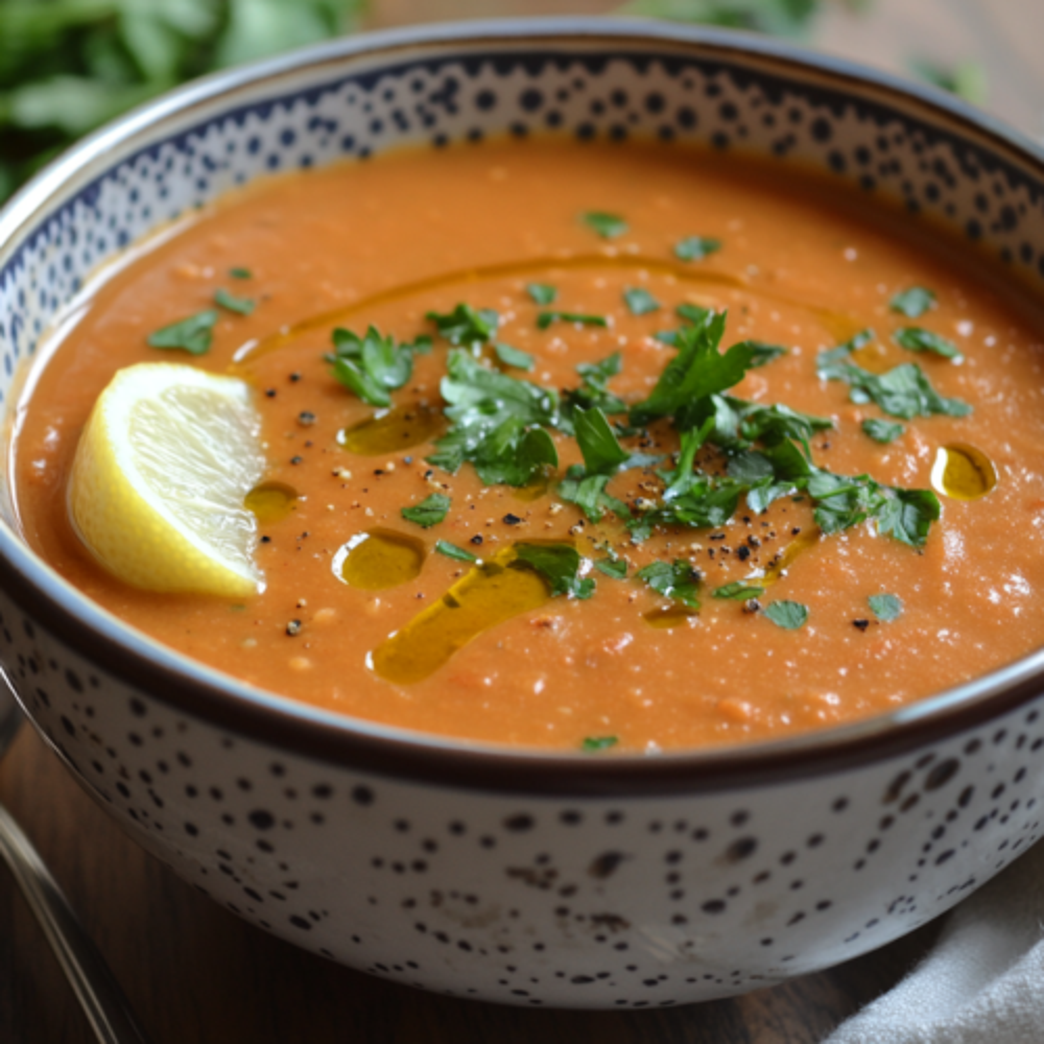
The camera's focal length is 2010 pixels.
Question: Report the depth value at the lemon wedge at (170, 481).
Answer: About 32.4cm.

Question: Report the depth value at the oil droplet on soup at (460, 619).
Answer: About 30.8cm.

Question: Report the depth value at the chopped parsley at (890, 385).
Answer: About 35.6cm.

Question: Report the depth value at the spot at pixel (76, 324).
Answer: About 37.5cm.

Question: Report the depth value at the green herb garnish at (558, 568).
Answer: About 31.4cm.

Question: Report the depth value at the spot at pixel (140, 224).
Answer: About 39.3cm.

